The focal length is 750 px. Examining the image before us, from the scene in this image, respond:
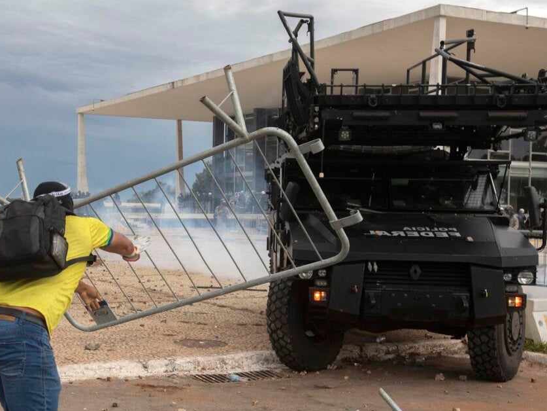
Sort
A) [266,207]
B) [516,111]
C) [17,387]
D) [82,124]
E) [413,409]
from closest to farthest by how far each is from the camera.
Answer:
[17,387]
[413,409]
[516,111]
[266,207]
[82,124]

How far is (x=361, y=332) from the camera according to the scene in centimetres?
927

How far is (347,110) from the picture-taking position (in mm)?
6930

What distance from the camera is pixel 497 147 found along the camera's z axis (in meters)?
8.53

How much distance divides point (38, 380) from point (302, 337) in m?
3.98

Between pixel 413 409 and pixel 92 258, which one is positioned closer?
pixel 92 258

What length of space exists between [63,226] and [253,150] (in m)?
3.17

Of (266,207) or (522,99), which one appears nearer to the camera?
(522,99)

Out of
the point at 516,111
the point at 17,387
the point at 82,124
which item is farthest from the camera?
the point at 82,124

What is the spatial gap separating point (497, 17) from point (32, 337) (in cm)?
2088

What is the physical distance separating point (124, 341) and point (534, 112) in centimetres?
461

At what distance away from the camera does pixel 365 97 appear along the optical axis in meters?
6.91

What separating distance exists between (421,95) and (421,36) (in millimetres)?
17556

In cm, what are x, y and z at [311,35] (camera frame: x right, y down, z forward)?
(38, -171, 757)

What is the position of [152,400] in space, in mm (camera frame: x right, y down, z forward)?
(-937, 1512, 5822)

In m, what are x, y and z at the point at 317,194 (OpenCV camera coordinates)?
(0.26, -0.06, 4.44)

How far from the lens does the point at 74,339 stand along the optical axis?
7584 millimetres

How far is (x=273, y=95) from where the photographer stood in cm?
3556

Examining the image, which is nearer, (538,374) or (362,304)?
(362,304)

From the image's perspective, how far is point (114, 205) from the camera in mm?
5727

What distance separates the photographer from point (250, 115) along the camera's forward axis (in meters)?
41.0

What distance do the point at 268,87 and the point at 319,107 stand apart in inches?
1074

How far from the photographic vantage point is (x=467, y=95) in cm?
700
